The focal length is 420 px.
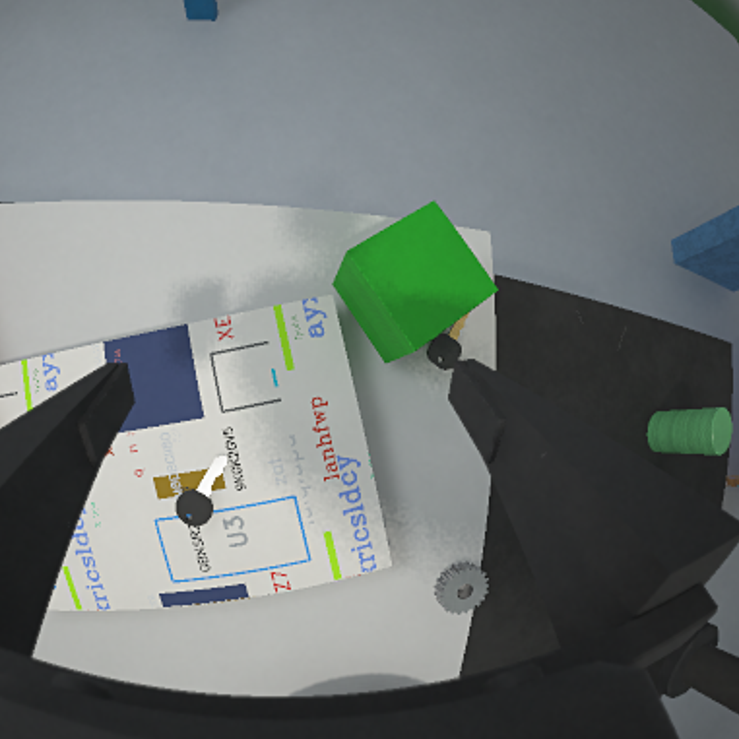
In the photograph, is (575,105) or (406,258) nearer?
(406,258)

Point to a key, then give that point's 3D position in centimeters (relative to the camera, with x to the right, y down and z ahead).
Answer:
(200, 497), at (-8.9, 7.2, 20.7)

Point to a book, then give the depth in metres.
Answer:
[175, 433], 0.210 metres

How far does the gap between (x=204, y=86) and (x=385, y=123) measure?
64.9 cm

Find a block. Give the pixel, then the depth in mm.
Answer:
[412, 282], 200 mm

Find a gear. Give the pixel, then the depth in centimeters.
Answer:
(466,594), 24.5 centimeters

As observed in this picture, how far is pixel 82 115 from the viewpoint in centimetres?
102.1

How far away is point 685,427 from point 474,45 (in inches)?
71.92

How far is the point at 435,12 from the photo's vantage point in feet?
4.505

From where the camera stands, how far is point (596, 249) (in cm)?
138.0

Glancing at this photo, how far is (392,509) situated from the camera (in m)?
0.247

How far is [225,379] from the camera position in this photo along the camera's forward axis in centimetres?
21.9

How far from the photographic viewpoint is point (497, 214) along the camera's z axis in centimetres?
129.5

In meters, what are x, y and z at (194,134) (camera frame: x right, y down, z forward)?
(-0.543, -0.752, 1.105)

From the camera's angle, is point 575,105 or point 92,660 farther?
point 575,105

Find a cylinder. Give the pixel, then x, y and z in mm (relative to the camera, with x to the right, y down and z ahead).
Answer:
(691,431), at (243, 52, 250)

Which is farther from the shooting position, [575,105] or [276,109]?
[575,105]

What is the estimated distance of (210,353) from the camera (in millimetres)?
218

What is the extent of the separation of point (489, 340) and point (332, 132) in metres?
1.206

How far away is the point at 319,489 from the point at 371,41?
66.97 inches

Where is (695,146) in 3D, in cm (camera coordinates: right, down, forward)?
(197.3, -118.7, 168.5)

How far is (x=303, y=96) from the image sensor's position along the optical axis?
47.03 inches
